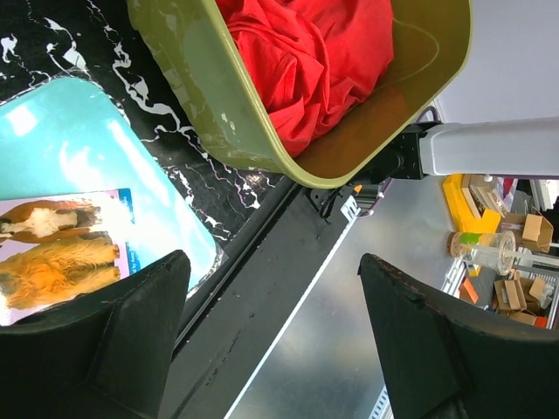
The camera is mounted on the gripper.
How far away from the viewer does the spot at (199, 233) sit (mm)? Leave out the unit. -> 407
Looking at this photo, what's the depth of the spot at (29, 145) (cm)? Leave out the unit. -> 29.6
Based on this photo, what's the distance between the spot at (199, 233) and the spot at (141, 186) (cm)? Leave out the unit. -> 8.8
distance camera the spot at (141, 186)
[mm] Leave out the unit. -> 358
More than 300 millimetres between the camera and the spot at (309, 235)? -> yes
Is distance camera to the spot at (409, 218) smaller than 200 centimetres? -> yes
